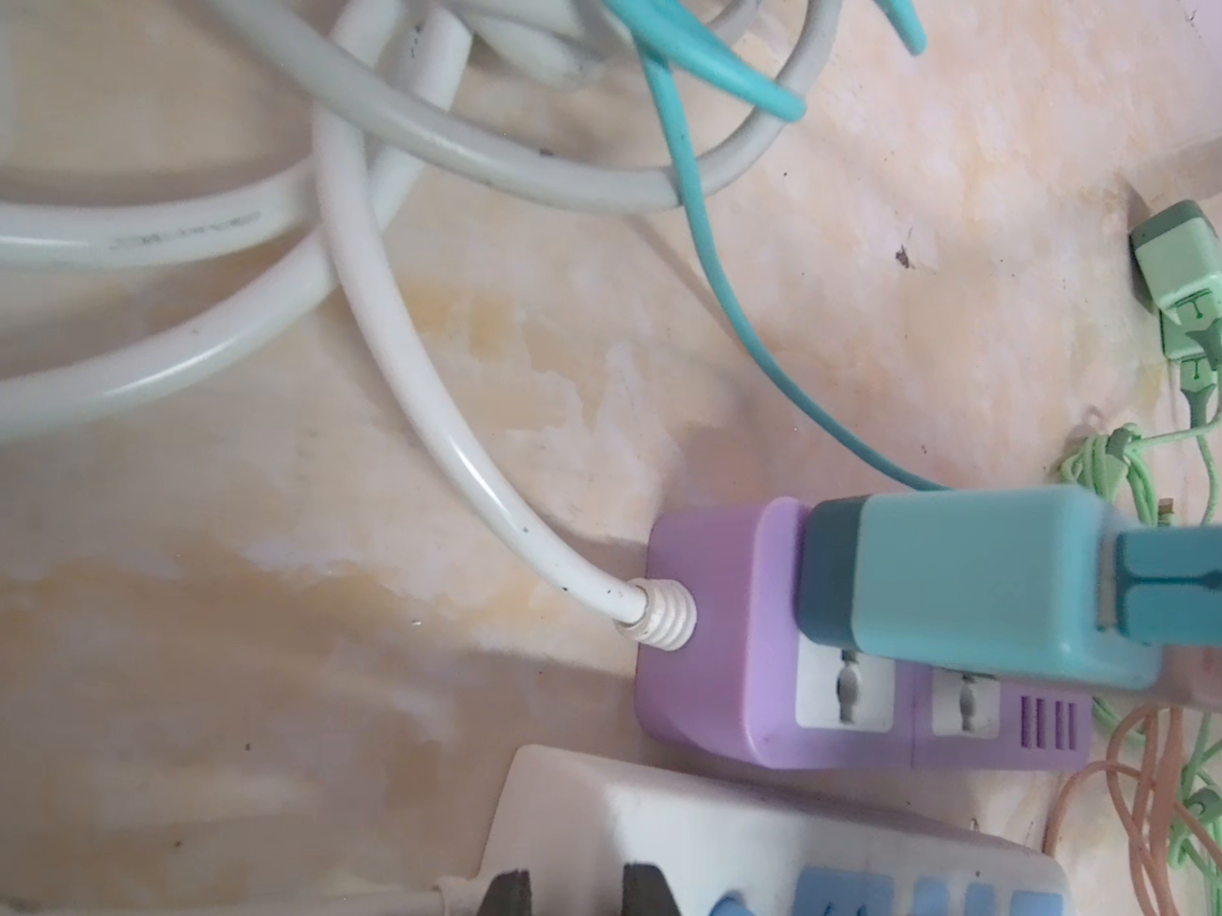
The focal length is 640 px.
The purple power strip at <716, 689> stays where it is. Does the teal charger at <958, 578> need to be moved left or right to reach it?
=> left
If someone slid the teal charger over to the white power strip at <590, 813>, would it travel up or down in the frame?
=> down
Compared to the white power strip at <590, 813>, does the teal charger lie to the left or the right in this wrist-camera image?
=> right
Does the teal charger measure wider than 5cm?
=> no
